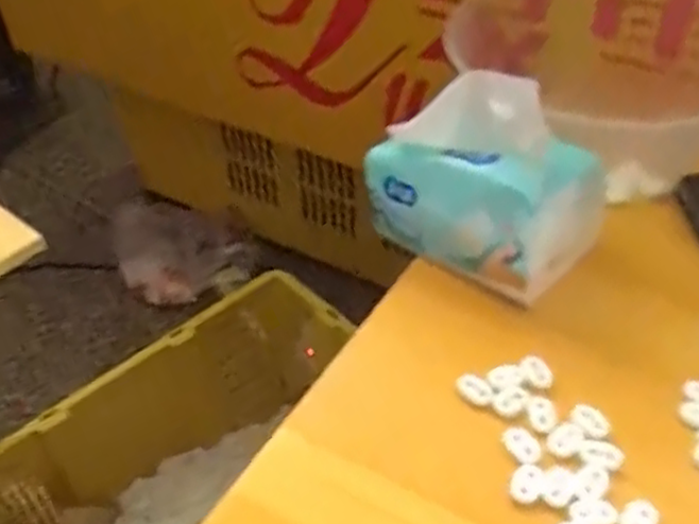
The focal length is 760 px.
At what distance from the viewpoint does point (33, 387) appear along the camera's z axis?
1.235 metres

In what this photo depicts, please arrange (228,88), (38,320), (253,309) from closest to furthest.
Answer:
(253,309), (228,88), (38,320)

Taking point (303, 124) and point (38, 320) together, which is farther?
point (38, 320)

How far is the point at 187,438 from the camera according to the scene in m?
0.925

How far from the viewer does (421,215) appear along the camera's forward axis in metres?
0.521

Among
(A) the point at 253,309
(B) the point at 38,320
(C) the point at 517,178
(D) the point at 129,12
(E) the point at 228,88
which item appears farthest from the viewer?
(B) the point at 38,320

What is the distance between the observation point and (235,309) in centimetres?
89.7

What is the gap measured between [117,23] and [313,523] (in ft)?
1.949

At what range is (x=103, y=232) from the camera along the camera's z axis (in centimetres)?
126.4

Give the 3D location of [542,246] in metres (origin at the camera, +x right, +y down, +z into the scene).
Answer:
(0.124, -0.010, 0.490)

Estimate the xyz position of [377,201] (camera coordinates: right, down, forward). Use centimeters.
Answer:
(2.1, -4.5, 55.7)

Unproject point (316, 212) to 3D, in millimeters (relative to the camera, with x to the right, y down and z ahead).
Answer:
(-52, -77, 1173)

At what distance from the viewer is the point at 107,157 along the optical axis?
1122 millimetres

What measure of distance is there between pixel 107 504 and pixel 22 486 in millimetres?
111

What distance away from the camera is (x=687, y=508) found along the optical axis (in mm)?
394

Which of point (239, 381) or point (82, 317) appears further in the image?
point (82, 317)

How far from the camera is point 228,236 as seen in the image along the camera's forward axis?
4.006ft

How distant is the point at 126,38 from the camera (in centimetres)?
83.2

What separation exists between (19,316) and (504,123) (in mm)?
947

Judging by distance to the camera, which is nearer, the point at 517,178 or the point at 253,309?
the point at 517,178

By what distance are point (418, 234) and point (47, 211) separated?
90.2 centimetres

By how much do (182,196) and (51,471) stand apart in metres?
0.520

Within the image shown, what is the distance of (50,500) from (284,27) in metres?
0.604
